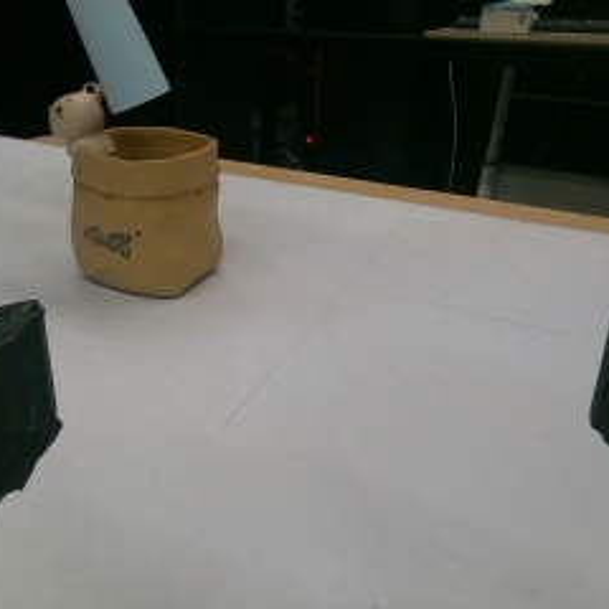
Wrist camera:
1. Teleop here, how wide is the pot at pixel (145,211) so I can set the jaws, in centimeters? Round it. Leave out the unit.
8
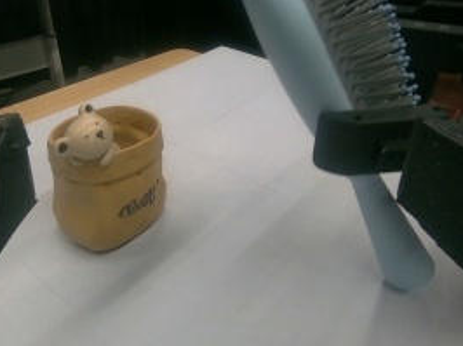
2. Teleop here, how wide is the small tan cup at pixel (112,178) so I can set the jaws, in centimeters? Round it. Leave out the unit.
7
